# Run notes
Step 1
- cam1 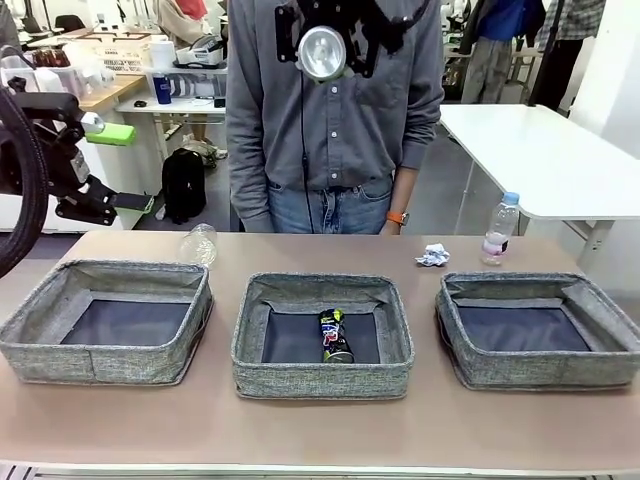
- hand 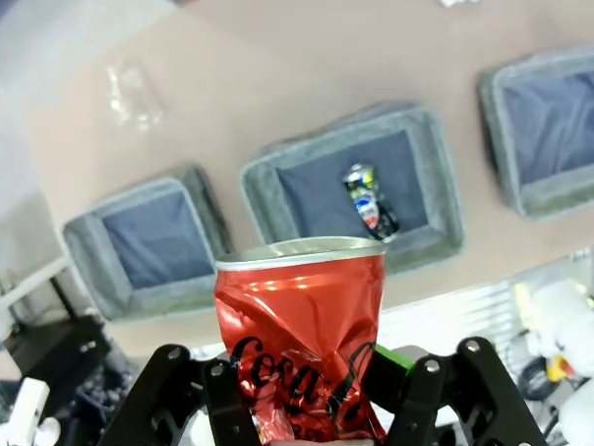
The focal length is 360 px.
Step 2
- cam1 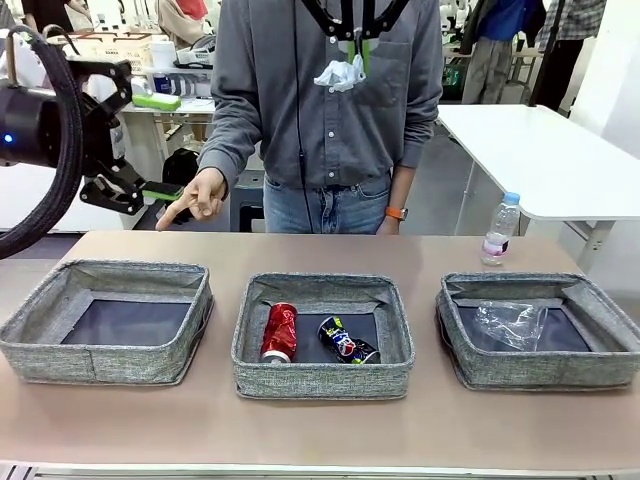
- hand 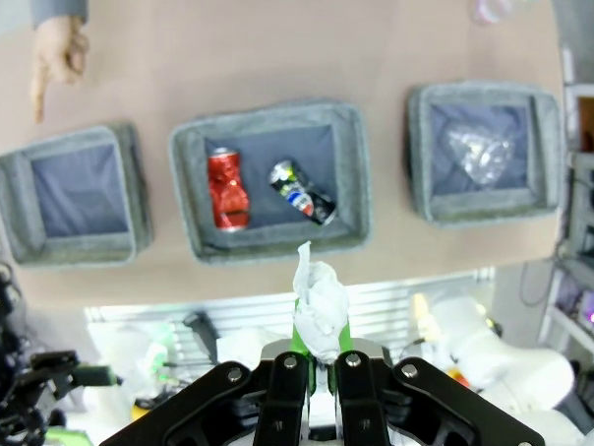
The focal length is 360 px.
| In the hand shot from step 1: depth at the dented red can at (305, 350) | 10 cm |
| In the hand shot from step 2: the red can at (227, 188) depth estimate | 55 cm |
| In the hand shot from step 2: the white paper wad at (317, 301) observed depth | 12 cm |
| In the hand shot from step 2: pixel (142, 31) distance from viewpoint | 51 cm |
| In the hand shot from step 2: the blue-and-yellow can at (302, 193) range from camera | 56 cm |
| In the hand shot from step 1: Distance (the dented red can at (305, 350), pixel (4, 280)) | 285 cm |
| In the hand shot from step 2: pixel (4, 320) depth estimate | 138 cm |
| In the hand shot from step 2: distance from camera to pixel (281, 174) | 54 cm |
